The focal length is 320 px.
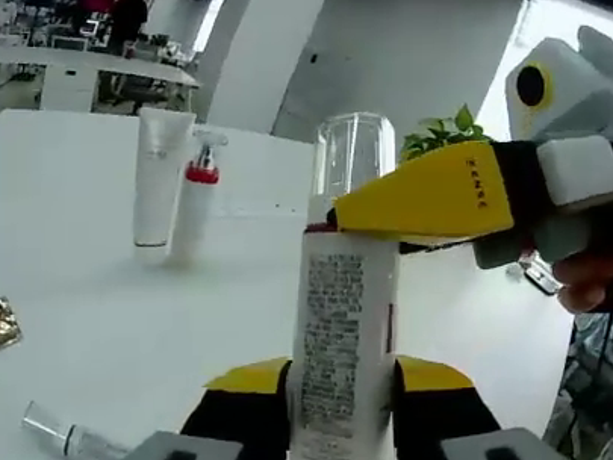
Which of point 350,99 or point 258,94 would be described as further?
point 350,99

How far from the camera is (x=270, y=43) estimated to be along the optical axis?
2411mm

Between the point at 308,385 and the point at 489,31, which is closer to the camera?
the point at 308,385

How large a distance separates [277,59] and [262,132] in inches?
27.55

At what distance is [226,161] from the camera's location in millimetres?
773

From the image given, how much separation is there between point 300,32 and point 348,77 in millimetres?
751

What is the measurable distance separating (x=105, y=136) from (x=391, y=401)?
0.81m

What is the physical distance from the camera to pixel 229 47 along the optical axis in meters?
2.28

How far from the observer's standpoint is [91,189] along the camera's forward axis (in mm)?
439

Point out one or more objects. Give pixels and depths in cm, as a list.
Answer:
- spray bottle (341, 345): 9.6 cm

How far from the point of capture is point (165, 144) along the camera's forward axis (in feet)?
0.96

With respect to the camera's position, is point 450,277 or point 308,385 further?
point 450,277

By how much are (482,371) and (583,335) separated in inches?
48.91

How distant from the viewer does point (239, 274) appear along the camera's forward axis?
41.0cm

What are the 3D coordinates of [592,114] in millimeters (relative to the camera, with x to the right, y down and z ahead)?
(143, -57, 104)

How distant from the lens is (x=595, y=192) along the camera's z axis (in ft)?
0.26

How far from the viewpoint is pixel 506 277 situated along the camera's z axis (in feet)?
2.41

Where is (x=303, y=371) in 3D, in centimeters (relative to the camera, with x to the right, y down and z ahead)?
(-0.2, 4.7, 9.9)
